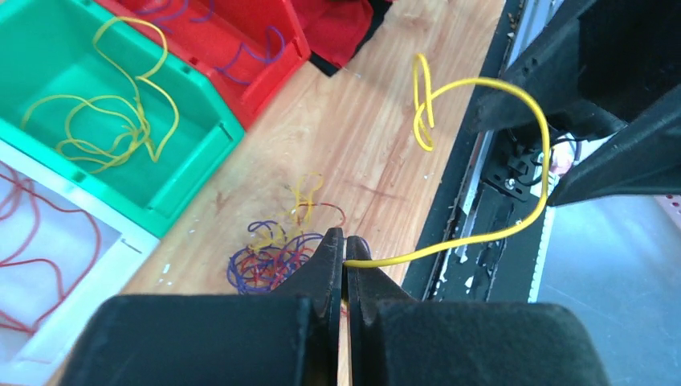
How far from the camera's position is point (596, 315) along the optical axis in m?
0.435

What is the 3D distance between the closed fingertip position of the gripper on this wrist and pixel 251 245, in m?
0.206

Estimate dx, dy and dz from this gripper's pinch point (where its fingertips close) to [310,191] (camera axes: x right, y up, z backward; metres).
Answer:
(-0.037, 0.023, -0.215)

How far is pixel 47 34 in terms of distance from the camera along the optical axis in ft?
0.921

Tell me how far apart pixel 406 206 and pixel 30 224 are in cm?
34.6

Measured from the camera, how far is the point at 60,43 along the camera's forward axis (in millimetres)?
294

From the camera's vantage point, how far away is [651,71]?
0.144 m

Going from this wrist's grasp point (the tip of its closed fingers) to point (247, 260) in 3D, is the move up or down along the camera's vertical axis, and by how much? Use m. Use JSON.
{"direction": "down", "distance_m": 0.042}

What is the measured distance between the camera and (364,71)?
1.406ft

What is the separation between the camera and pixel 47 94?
30.8 cm

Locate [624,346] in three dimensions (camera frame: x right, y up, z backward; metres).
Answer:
(0.352, -0.190, -0.435)

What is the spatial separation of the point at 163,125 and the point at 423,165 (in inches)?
11.21

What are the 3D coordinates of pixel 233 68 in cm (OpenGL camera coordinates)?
(-12.2, 13.7, -37.1)

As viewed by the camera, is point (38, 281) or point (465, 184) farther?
point (465, 184)

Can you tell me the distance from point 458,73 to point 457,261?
0.259 m

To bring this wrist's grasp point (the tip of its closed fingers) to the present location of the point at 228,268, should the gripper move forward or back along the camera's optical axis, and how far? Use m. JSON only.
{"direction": "forward", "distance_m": 0.171}

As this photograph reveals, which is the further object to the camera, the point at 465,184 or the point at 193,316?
the point at 465,184

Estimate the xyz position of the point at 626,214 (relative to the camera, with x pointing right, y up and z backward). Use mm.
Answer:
(414, -26, -507)

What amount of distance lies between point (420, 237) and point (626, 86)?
26.2 centimetres

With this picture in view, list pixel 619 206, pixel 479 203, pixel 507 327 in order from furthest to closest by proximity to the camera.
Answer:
pixel 619 206 → pixel 479 203 → pixel 507 327

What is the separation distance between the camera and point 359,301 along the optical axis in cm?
7.6

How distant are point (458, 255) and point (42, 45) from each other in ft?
1.448

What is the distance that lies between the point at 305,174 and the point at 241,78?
0.409 ft

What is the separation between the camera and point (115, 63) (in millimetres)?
304

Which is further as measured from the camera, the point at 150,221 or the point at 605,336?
the point at 605,336

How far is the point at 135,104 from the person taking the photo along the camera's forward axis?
0.330 m

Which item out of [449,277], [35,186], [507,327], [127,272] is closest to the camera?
[507,327]
